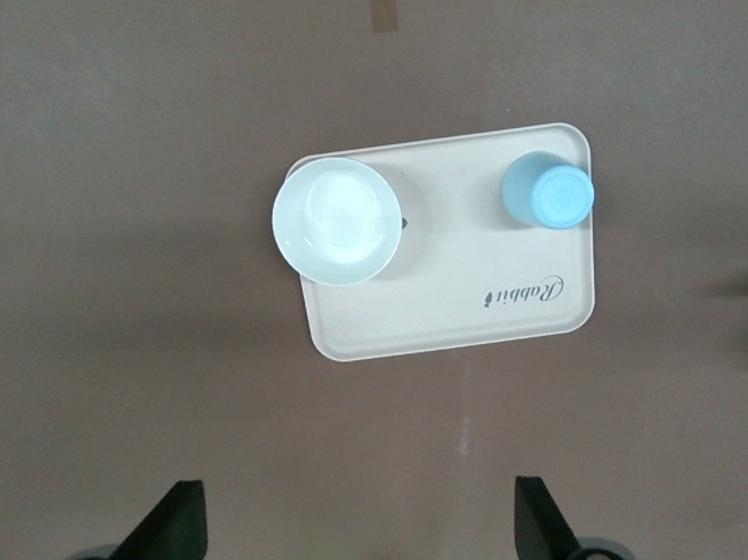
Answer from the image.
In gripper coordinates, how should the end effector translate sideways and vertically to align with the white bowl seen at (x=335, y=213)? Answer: left 0.050 m, up 0.107 m
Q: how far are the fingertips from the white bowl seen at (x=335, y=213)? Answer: 0.384 m
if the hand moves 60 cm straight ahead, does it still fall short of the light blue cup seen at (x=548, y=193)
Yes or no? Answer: no
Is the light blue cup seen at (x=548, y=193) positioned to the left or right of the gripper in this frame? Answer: right
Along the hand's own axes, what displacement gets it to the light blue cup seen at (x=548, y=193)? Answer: right 0.140 m, up 0.120 m, forward 0.292 m
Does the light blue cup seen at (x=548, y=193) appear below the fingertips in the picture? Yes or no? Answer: no
